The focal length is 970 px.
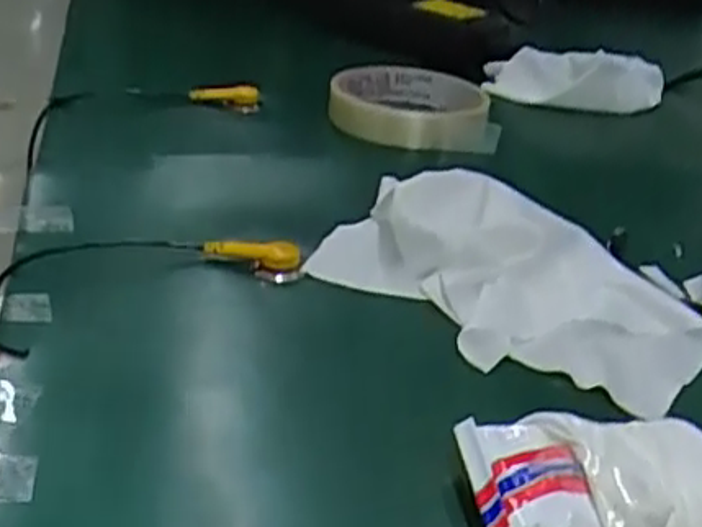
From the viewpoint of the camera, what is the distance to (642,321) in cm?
38.7

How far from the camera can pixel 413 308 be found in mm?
392

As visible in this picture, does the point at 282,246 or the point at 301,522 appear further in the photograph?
the point at 282,246

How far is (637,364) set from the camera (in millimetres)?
368

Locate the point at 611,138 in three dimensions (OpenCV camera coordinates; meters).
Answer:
(0.160, -0.077, 0.587)

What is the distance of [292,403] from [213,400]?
0.088 ft

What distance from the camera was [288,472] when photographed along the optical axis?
0.299 m

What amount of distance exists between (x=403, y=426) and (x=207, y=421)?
6.5cm

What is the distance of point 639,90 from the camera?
64.6cm

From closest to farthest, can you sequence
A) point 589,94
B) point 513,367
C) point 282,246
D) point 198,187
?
point 513,367 < point 282,246 < point 198,187 < point 589,94

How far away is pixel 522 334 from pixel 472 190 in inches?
2.72

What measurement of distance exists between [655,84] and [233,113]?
0.302m

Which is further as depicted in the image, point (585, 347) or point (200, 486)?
point (585, 347)

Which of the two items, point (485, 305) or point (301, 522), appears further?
point (485, 305)

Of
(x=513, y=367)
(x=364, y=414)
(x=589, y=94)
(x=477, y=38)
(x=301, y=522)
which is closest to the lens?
(x=301, y=522)

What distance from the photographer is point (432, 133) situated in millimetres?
516

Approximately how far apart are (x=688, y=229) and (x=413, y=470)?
0.227 meters

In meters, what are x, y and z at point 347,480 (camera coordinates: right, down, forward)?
(-0.001, 0.066, 0.295)

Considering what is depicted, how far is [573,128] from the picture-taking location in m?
0.592

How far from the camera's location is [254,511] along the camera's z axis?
290mm

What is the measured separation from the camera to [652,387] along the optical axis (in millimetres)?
359

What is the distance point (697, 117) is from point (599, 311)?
0.965 ft

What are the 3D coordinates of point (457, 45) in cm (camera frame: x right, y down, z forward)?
(8.0, -16.4, 72.1)
